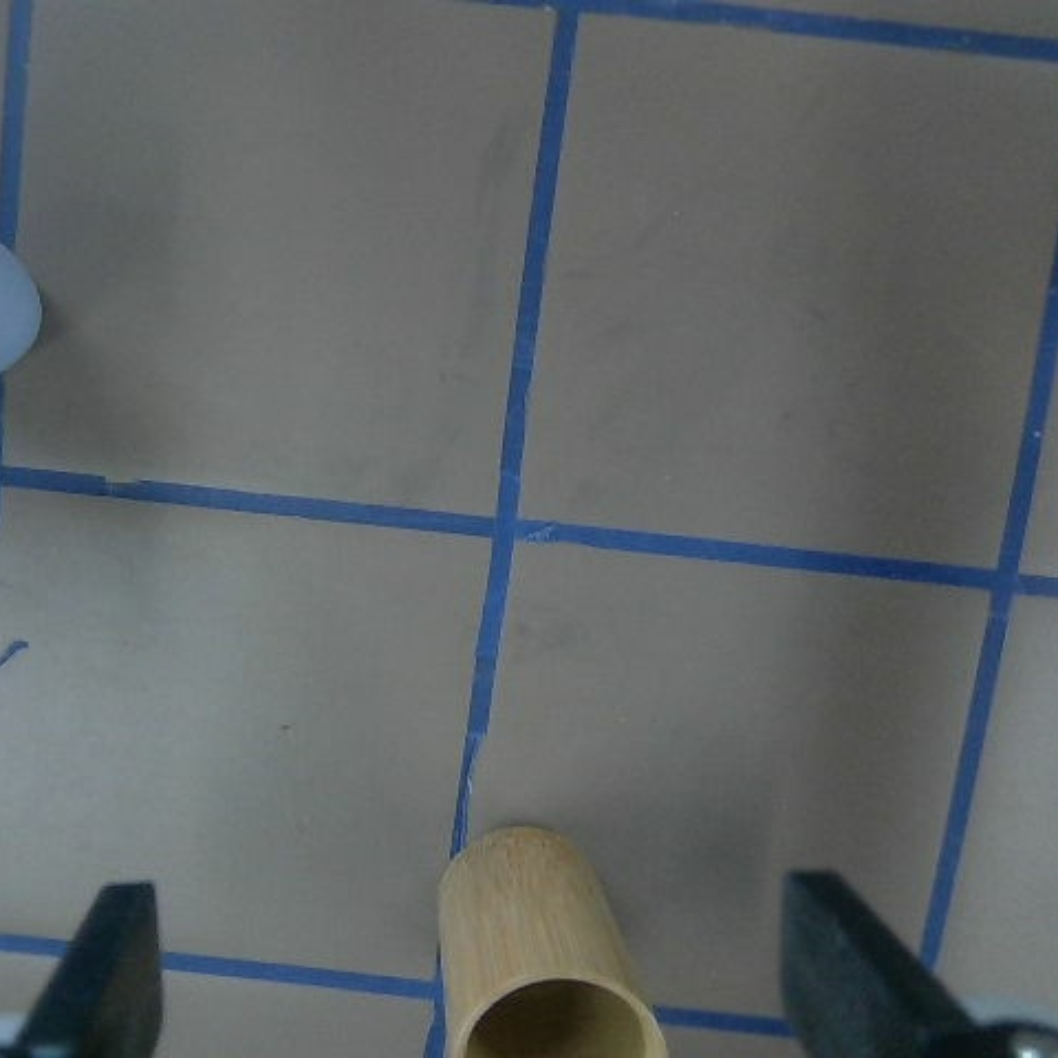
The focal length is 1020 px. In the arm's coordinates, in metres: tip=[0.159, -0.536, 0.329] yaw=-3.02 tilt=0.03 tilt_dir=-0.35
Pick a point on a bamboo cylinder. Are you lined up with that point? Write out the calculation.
Bamboo cylinder: at (538, 970)
Going straight down, the gripper lands at: (436, 596)
Offset right in the picture ≈ 0.034 m
Offset up in the picture ≈ -0.123 m
Picture right, in the arm's axes = (cos(yaw), sin(yaw)) = (cos(-3.02), sin(-3.02)) = (-0.993, -0.121)
Picture up, in the arm's axes = (-sin(yaw), cos(yaw)) = (0.121, -0.993)
Move = offset right × picture right + offset up × picture up = 0.034 × (-0.993, -0.121) + (-0.123) × (0.121, -0.993) = (-0.049, 0.118) m
Goal = tip + move = (0.159, -0.536) + (-0.049, 0.118) = (0.110, -0.418) m
Distance to move = √((-0.049)² + 0.118²) = 0.128 m
Lined up (within 0.02 m)? 0.128 ≥ 0.02, so no
